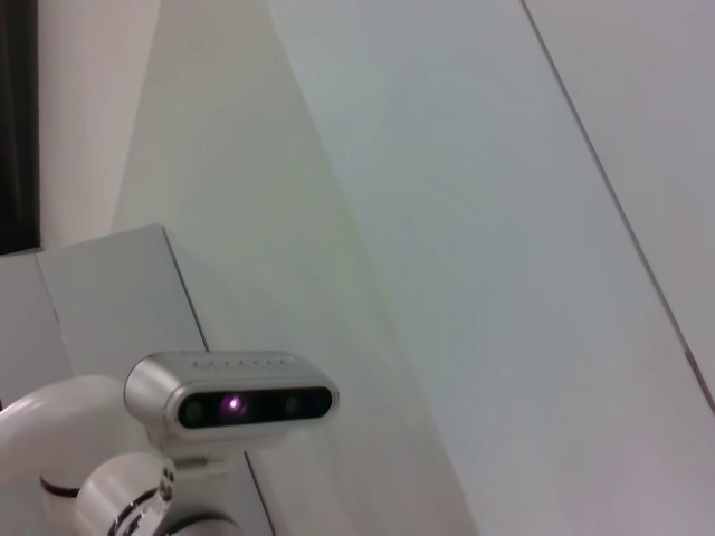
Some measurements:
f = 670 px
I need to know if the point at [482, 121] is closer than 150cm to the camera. yes
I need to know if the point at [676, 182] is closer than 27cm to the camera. no
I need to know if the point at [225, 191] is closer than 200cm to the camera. yes
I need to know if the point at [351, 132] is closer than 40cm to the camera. no
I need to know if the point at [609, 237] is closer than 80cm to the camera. yes
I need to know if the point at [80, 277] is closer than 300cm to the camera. yes
